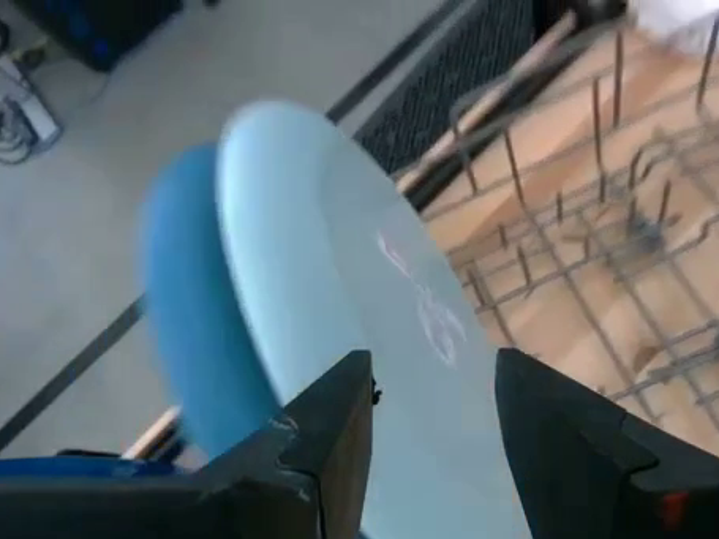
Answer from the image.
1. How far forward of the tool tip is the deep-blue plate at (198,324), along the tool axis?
5.0 cm.
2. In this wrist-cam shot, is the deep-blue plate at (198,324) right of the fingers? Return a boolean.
False
